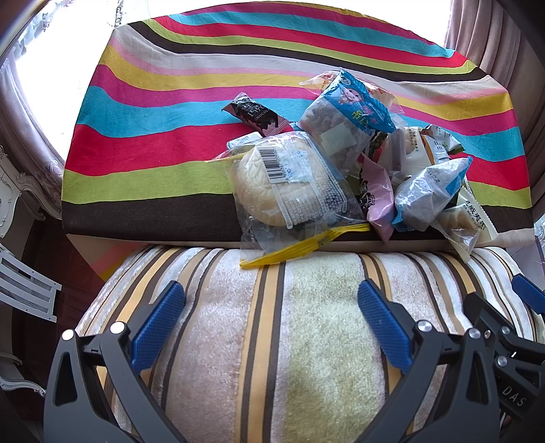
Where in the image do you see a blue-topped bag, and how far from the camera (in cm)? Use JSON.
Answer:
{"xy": [347, 116], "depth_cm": 14.1}

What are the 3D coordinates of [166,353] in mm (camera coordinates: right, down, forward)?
(-50, 61, 77)

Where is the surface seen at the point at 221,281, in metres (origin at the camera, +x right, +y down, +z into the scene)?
(-0.029, 0.033, 0.116)

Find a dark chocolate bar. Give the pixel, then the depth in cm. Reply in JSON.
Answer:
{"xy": [255, 116], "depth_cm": 20.8}

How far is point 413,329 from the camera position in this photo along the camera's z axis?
2.41 inches

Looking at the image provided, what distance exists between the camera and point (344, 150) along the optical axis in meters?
0.16

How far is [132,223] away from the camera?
0.551ft

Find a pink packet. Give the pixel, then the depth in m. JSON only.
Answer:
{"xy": [376, 194], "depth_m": 0.156}

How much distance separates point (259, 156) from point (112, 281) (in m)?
0.15

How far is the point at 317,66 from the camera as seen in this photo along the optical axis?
1.078ft

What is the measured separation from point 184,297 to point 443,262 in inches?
7.45

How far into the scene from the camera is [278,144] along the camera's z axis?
0.15 m

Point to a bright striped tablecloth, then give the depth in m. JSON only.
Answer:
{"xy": [153, 143], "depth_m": 0.222}

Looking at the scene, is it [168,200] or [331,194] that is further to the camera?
[168,200]

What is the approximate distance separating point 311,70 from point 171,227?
0.37 metres

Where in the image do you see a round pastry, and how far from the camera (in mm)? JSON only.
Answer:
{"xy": [283, 184], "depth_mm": 135}

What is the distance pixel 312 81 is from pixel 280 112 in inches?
2.96

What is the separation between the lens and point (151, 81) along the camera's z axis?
261 mm

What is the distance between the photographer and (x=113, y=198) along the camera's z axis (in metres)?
0.18

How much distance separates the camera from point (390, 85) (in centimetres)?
32.9

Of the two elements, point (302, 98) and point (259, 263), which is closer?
point (259, 263)

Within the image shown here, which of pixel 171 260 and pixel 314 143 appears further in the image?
pixel 314 143
